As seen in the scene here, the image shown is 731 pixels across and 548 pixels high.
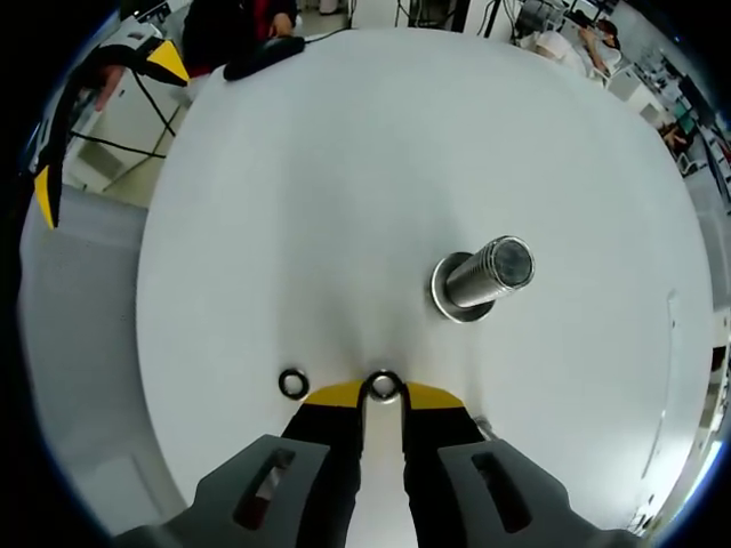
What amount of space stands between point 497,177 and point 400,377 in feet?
0.479

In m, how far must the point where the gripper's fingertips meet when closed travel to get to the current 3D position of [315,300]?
0.062

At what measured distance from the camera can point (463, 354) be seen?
0.400 feet

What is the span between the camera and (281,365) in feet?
0.405

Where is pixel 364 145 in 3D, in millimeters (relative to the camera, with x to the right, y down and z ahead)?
(-6, -94, 152)

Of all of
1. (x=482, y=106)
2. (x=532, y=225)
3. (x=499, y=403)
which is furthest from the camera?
(x=482, y=106)

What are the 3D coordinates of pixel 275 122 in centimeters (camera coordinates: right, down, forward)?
(-8.2, -13.2, 16.2)

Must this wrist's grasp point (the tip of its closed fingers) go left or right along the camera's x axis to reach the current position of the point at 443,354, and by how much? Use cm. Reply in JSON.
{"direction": "right", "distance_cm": 3.4}

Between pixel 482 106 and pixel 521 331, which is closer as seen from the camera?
pixel 521 331

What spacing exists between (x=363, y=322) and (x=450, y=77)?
24.7cm

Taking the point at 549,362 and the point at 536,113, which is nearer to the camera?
the point at 549,362

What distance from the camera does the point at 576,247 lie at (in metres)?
0.133

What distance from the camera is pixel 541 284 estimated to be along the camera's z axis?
0.128 meters

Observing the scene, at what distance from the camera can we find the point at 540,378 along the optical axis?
116 mm

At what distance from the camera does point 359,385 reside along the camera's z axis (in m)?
0.097

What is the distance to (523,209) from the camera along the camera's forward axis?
5.49 inches

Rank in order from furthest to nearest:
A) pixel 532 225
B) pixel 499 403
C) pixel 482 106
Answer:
pixel 482 106 → pixel 532 225 → pixel 499 403

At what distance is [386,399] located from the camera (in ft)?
0.384

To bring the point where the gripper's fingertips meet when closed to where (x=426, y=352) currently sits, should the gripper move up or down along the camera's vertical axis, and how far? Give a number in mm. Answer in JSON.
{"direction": "up", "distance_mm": 23}

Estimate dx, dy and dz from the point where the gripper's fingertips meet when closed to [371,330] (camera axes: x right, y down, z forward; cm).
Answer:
(-0.5, -3.5, 0.1)

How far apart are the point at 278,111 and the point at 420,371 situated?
23.1 centimetres

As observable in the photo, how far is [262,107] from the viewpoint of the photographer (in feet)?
0.552

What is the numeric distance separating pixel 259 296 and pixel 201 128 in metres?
0.208

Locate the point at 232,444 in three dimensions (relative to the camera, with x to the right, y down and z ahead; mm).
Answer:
(-93, 110, 112)

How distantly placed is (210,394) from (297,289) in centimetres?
9.6

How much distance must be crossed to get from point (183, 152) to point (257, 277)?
7.15 inches
